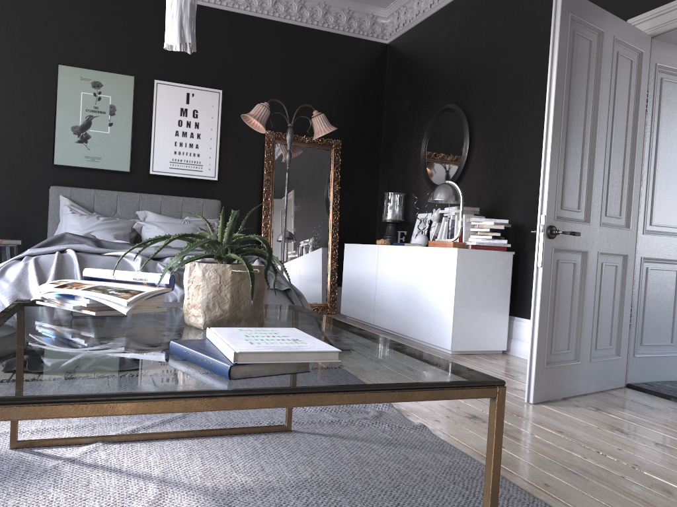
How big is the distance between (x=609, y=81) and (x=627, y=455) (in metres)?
2.27

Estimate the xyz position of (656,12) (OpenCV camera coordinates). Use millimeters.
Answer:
(2083, -1657, 3844)

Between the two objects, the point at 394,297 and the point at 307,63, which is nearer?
the point at 394,297

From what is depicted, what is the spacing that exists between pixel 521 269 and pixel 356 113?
136 inches

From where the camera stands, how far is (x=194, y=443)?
7.73 feet

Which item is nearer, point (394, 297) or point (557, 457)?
point (557, 457)

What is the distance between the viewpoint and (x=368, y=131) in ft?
24.9

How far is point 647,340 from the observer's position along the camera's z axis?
413 cm

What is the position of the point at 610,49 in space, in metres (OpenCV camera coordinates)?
(1.67, -1.33, 3.60)

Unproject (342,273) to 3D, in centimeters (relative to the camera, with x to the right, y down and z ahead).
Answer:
(6, 11, 757)

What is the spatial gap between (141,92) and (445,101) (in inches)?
132

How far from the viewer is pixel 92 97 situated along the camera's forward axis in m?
6.32

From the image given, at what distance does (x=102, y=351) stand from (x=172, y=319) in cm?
58

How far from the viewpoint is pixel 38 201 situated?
6.22 m

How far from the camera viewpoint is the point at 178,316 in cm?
195

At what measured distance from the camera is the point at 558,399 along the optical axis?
3510 millimetres

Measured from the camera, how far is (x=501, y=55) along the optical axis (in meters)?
5.40

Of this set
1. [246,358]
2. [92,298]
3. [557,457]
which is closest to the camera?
[246,358]

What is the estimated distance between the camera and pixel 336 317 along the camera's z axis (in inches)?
276

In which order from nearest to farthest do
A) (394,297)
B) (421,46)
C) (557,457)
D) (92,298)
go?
(92,298)
(557,457)
(394,297)
(421,46)

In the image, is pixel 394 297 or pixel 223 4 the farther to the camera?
pixel 223 4

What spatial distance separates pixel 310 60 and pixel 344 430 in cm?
569

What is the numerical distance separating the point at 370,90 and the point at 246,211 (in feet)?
7.51
